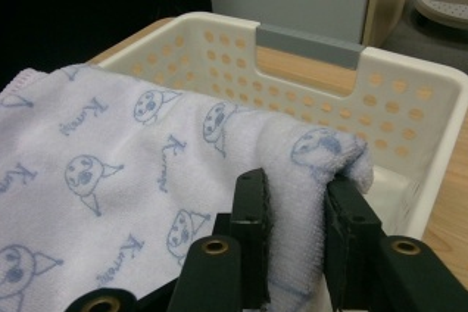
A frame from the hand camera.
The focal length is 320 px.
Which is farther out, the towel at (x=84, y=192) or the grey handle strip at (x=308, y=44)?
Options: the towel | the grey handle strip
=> the grey handle strip
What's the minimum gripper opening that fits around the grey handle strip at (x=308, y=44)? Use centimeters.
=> 1.5cm.
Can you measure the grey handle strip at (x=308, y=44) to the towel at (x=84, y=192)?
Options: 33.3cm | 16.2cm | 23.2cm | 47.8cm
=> 16.2cm
